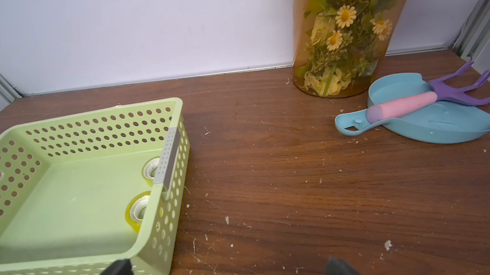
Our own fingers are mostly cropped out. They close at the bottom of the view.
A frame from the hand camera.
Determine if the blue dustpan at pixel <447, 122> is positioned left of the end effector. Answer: no
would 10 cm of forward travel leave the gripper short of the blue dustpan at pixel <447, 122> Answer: yes
